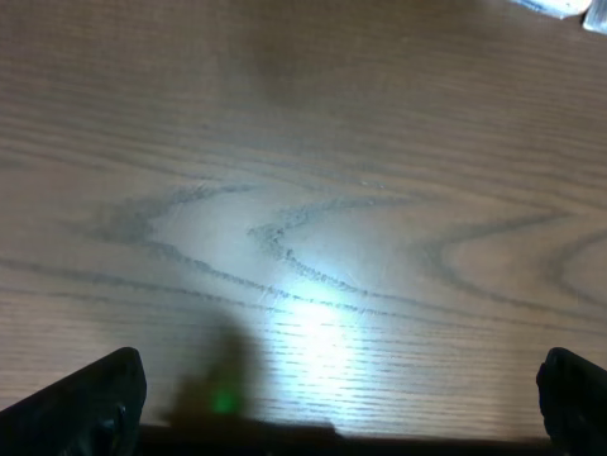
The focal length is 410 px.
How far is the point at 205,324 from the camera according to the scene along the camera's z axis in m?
0.300

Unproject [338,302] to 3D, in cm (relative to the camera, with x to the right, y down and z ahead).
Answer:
(2.5, 5.3, 29.5)

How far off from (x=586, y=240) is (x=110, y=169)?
33.2 cm

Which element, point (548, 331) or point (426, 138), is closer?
point (426, 138)

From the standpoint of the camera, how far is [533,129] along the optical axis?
0.858 feet

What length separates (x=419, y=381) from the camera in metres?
0.316

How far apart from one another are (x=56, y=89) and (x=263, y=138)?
0.125 meters

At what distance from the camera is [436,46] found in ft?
0.812

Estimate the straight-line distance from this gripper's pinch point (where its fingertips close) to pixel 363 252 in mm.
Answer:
194

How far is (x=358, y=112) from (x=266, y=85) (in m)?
0.059

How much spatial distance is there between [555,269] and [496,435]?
0.152 metres

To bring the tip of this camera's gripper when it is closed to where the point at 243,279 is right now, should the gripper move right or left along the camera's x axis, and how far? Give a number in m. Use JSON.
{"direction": "left", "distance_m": 0.048}

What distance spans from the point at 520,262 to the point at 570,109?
0.362ft

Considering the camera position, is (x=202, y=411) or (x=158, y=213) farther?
(x=202, y=411)

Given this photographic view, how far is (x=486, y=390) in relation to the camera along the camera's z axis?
12.56 inches

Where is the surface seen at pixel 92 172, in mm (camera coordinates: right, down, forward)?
(-132, -35, 269)

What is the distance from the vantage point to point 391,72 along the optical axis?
0.826 feet

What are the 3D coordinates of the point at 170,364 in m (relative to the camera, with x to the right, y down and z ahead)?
(-0.097, 0.099, 0.308)

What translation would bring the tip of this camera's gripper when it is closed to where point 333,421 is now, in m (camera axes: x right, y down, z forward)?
(0.017, 0.120, 0.230)

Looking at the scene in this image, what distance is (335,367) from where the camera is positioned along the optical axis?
1.020 feet

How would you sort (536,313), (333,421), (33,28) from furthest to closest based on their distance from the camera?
(333,421), (536,313), (33,28)

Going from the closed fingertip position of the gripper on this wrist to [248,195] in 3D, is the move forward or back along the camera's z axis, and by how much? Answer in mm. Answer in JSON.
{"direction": "forward", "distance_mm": 178}

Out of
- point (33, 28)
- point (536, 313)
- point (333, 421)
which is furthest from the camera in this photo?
point (333, 421)

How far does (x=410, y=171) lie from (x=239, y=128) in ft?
0.374

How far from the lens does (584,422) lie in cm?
7.0

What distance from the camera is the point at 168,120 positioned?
260 millimetres
